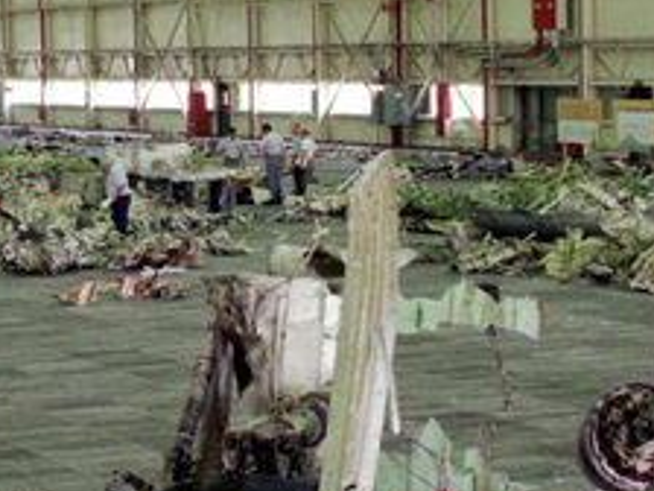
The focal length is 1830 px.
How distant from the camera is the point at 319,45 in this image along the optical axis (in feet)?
159

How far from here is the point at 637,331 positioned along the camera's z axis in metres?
19.2

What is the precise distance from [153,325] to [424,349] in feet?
11.4

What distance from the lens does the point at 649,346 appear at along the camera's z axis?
1821 centimetres

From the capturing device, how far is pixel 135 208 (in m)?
29.8

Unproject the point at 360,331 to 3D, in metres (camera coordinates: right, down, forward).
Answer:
(0.12, 0.30, 6.51)

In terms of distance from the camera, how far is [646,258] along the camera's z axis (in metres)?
22.7

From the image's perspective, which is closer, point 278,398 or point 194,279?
point 278,398

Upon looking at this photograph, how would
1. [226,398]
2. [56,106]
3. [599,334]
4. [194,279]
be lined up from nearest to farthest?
1. [226,398]
2. [599,334]
3. [194,279]
4. [56,106]

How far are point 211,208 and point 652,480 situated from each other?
976 inches

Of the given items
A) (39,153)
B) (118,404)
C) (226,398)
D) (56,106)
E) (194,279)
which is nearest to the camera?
(226,398)

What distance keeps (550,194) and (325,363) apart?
1899cm

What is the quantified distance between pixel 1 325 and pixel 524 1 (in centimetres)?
2410

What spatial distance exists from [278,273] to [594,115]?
27.7 meters

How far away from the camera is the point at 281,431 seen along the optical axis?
10087 mm

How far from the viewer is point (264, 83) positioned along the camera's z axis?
5149cm

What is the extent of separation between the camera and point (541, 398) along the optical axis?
1545 cm

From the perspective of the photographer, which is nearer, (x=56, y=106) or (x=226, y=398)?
(x=226, y=398)

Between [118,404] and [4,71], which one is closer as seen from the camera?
[118,404]

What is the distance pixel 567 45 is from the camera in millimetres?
40560

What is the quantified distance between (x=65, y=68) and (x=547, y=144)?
23454mm

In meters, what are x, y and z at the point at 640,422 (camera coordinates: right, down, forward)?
(1.47, 0.84, 8.89)

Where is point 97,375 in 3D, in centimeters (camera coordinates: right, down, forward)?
(-210, 120, 1671)
